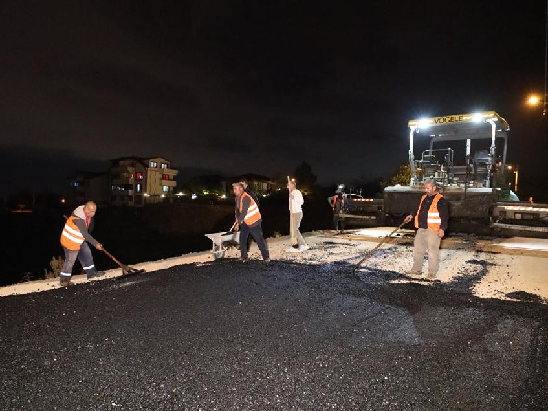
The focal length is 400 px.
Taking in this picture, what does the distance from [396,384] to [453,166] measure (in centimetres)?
1034

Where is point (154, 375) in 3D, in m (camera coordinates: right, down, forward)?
(-0.97, 1.37, 3.17)

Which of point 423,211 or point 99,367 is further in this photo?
point 423,211

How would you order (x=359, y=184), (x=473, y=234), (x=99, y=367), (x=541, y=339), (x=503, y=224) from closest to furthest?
(x=99, y=367), (x=541, y=339), (x=503, y=224), (x=473, y=234), (x=359, y=184)

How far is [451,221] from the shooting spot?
11455 mm

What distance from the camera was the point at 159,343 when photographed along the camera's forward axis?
150 inches

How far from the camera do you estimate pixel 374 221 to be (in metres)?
12.6

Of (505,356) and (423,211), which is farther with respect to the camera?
(423,211)

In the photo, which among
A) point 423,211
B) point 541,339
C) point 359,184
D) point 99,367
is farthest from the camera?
point 359,184

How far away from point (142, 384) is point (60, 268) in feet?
29.5

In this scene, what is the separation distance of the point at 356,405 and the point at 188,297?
10.2 feet

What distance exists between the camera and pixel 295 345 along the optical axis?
12.5ft

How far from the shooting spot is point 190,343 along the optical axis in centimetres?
381

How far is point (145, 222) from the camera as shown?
47288mm

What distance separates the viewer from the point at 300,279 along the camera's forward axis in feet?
21.6

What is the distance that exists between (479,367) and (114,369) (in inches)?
121

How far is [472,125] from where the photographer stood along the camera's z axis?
11773 millimetres

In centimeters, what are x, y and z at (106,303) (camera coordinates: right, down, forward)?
(-212, 125, 502)

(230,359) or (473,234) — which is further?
(473,234)

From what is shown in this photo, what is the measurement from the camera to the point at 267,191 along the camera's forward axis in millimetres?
70396

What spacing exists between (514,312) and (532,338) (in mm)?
836

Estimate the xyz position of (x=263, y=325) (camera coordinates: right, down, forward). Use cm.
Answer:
(-12, 131, 434)

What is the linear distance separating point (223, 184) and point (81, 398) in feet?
253
